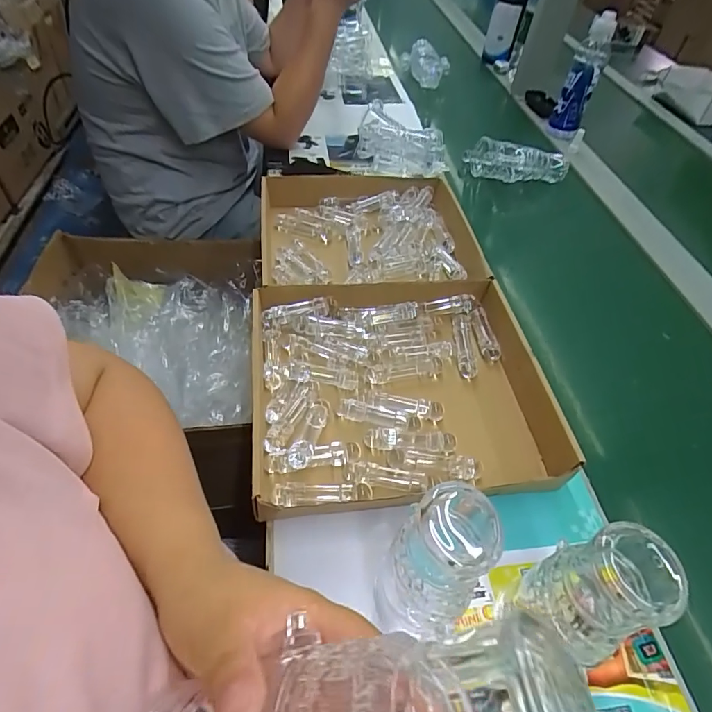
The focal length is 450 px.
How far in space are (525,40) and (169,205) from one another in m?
1.02

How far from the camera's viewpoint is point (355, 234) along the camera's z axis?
70.3 cm

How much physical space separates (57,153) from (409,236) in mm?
2009

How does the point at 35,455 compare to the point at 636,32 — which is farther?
the point at 636,32

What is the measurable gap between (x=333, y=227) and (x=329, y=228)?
17 mm

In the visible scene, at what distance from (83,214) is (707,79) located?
241.0 cm

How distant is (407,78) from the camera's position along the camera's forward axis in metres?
1.37

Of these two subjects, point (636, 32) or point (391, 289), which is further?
point (636, 32)

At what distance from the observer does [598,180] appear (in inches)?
37.47

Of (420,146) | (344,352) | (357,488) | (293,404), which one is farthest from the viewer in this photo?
(420,146)

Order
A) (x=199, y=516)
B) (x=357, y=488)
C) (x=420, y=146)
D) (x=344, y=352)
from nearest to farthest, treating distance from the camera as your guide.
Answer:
(x=199, y=516) < (x=357, y=488) < (x=344, y=352) < (x=420, y=146)

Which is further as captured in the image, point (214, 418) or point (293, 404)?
point (214, 418)

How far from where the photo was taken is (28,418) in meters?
0.25

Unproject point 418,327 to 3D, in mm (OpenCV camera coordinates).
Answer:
(81, -37, 579)

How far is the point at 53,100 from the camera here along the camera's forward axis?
6.985 ft

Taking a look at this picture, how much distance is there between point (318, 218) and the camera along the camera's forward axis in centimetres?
72.0

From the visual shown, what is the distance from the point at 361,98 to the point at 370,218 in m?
0.57

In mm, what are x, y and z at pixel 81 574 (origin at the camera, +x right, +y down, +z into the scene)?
(-132, 105, 216)

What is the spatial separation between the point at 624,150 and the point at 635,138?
91 millimetres

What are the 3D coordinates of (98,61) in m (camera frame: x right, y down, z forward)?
(-0.441, -0.505, 0.771)

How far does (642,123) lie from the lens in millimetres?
1382

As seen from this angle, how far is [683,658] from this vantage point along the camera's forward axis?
15.61 inches

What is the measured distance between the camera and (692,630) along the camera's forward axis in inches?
15.72
